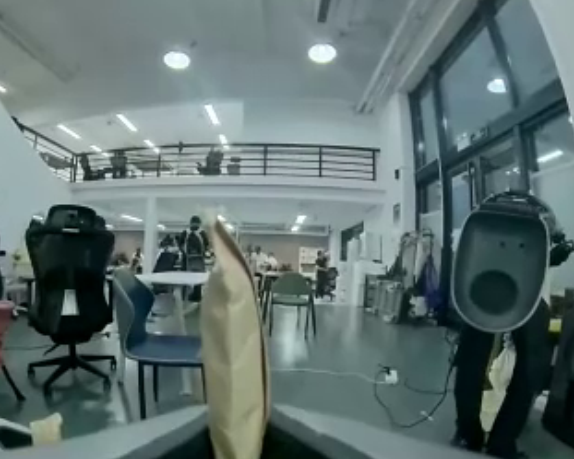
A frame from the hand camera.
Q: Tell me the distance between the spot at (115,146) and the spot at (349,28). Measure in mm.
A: 6764 millimetres
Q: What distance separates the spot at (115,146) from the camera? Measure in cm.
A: 725.0 centimetres
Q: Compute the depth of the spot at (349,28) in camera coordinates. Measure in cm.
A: 482.9 centimetres
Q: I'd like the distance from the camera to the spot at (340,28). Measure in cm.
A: 486.0 centimetres
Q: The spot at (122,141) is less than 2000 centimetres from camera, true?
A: yes
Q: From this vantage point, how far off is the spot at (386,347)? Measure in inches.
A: 110.7 inches
